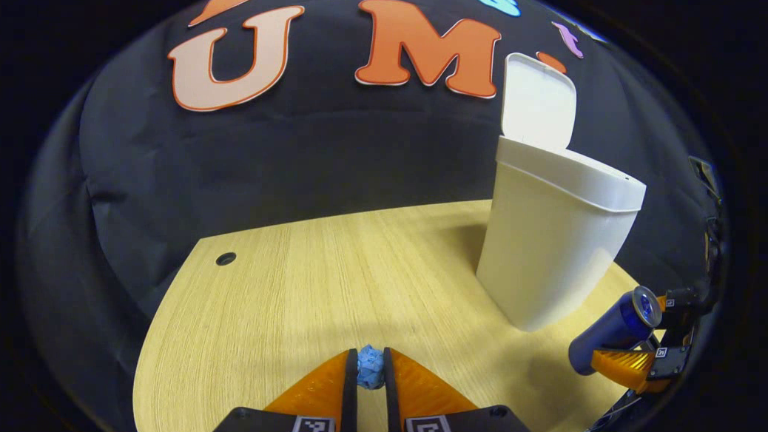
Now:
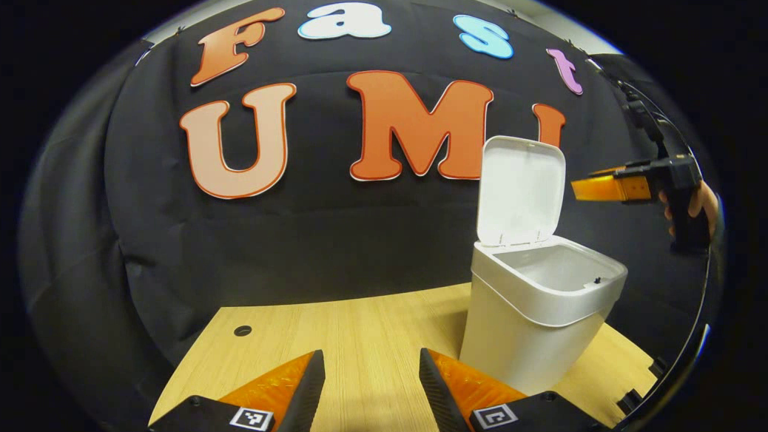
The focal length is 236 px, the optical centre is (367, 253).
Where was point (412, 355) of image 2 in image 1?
[425, 269]
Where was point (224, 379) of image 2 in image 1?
[208, 320]
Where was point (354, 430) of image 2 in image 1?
hidden
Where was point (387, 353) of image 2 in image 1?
[395, 270]
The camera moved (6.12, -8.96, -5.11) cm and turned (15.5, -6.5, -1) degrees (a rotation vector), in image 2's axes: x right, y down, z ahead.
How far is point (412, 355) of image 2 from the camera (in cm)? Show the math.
In image 1: (425, 269)
Lens distortion: too large to triangulate
Estimated depth: about 47.2 cm
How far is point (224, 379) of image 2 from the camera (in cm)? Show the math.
In image 1: (208, 320)
Lens distortion: too large to triangulate
Estimated depth: about 38.8 cm
